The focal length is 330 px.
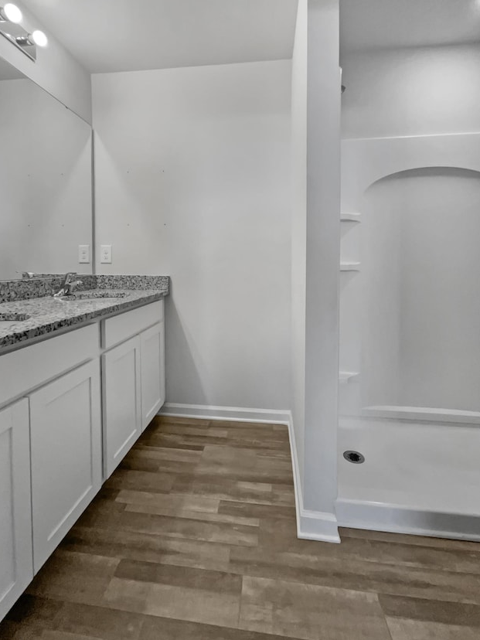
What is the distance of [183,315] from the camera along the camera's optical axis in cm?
229

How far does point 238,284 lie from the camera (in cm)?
222

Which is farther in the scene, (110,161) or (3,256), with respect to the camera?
(110,161)

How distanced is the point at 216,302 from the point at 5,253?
46.9 inches

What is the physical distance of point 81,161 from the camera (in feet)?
7.16

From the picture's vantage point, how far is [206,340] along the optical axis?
7.48ft

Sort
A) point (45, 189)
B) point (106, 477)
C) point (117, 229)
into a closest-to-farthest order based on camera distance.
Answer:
point (106, 477) → point (45, 189) → point (117, 229)

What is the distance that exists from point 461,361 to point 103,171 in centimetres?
262

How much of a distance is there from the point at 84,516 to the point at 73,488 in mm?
276

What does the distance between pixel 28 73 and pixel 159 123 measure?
0.74 metres

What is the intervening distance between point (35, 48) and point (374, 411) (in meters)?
2.79

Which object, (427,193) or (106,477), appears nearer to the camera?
(106,477)

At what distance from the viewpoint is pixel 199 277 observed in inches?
88.5

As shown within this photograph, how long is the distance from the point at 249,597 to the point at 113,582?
1.47 ft

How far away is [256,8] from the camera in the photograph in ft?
5.53

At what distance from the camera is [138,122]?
2223 mm

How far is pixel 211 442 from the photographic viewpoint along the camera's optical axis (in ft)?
6.51

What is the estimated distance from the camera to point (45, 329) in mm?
988

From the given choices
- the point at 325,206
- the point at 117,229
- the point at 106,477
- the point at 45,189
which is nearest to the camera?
the point at 325,206

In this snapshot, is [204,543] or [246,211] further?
[246,211]

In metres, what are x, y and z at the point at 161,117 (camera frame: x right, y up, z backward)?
(-0.52, 1.33, -2.20)

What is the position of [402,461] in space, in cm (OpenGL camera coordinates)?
(83, -72, -170)

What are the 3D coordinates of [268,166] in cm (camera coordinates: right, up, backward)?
(18, 98, -213)
